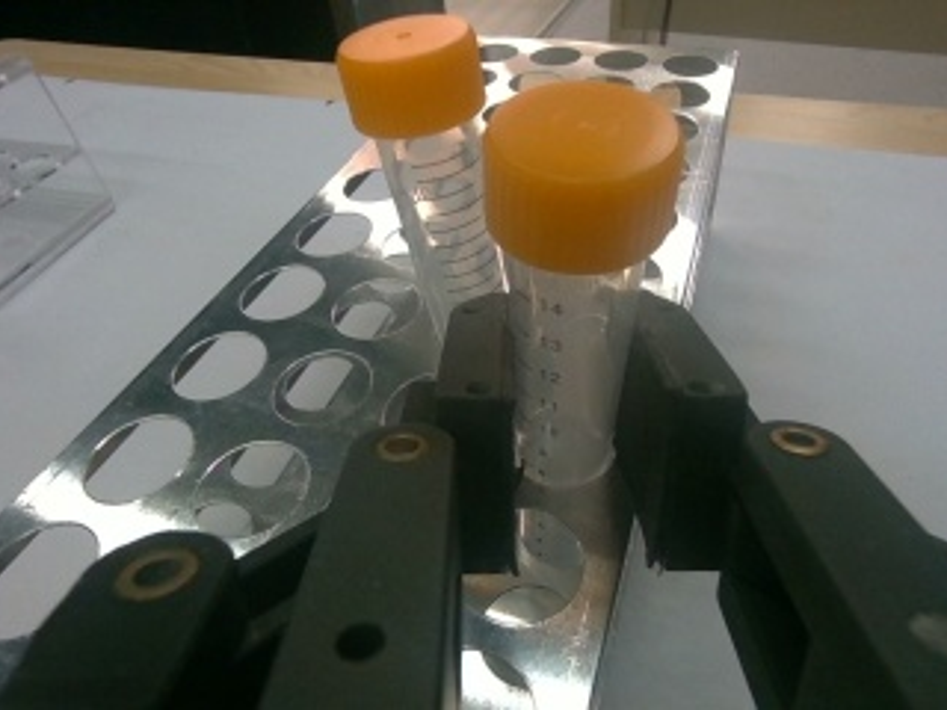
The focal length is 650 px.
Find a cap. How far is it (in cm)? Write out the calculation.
Location: (406, 60)
Opposite edges: (345, 89), (479, 63)
Size in pixels = sqrt((479 - 345)^2 + (89 - 63)^2) = 136 px
Physical size: about 1.9 cm
Depth = focal length * physical size / size in pixels = 650 * 1.9 / 136 = 9.1 cm
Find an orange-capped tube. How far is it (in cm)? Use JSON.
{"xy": [581, 140], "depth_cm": 6.0}
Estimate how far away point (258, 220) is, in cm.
30.0
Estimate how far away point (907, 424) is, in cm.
20.0
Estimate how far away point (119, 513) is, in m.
0.106
